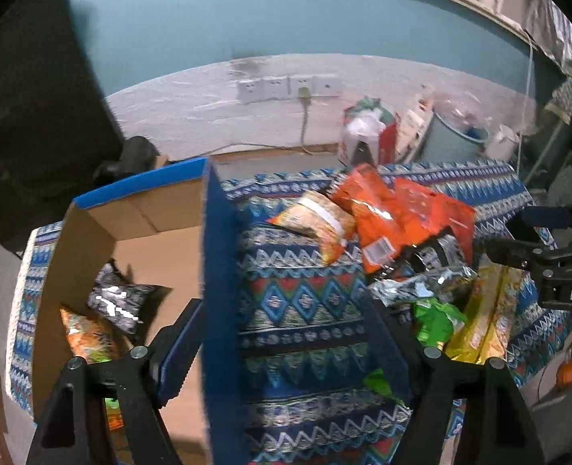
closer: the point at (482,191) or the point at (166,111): The point at (482,191).
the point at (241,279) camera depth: 0.279 m.
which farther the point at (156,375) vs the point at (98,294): The point at (98,294).
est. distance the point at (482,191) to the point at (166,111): 0.966 m.
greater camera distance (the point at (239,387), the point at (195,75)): The point at (195,75).
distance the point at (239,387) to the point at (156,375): 0.173 m.
